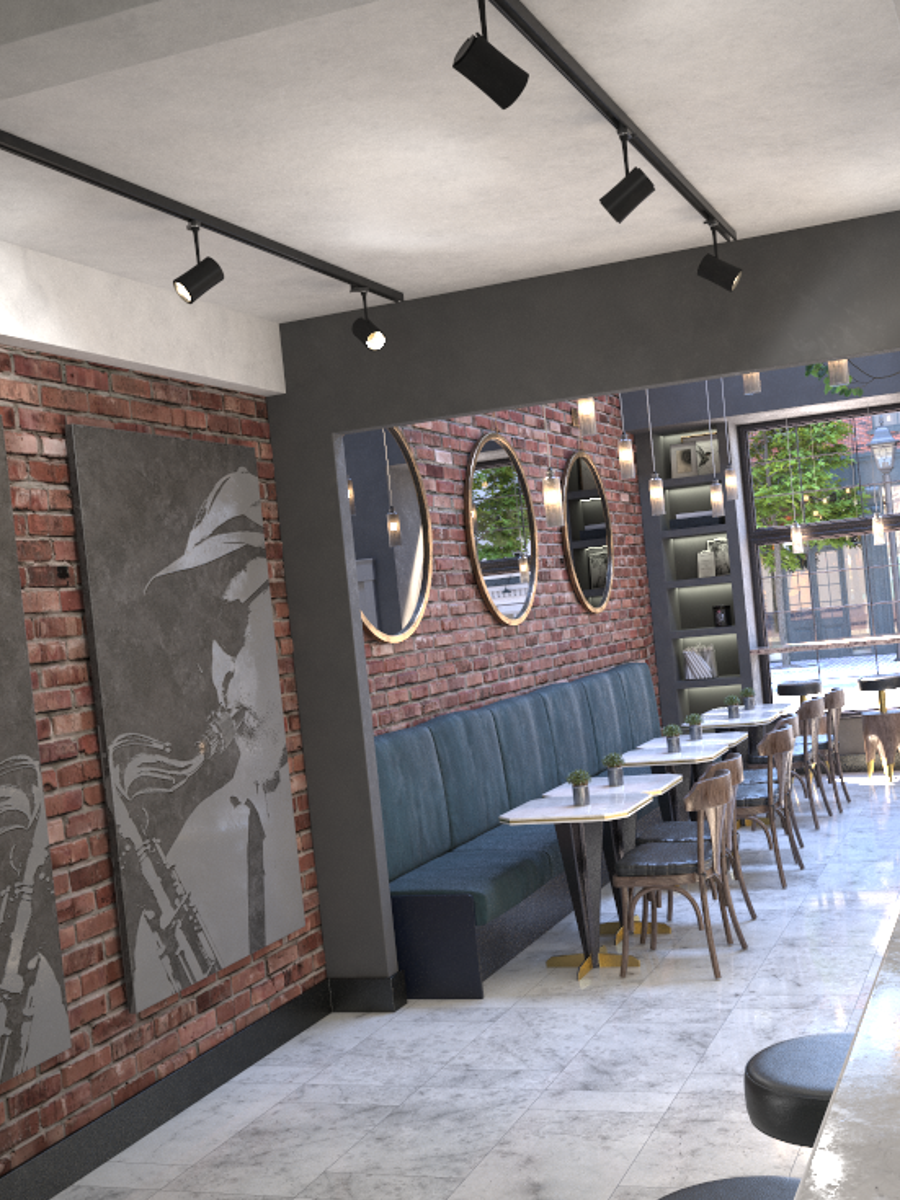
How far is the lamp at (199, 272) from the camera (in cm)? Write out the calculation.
Endpoints: (189, 225), (220, 282)
Real size ≈ 20.0 cm
Size in pixels = √((220 − 189)² + (282 − 225)²) = 65 px
Focal length ≈ 1450 px
Depth = focal length × real size / size in pixels = 1450 × 20.0 / 65 = 446.2 cm
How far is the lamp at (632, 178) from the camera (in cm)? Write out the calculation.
Endpoints: (628, 134), (605, 209)
Real size ≈ 21.5 cm
Size in pixels = √((628 − 605)² + (209 − 134)²) = 78 px
Depth = focal length × real size / size in pixels = 1450 × 21.5 / 78 = 399.7 cm
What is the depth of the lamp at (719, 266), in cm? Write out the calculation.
Endpoints: (715, 224), (698, 275)
Real size ≈ 19.1 cm
Size in pixels = √((715 − 698)² + (275 − 224)²) = 54 px
Depth = focal length × real size / size in pixels = 1450 × 19.1 / 54 = 512.9 cm
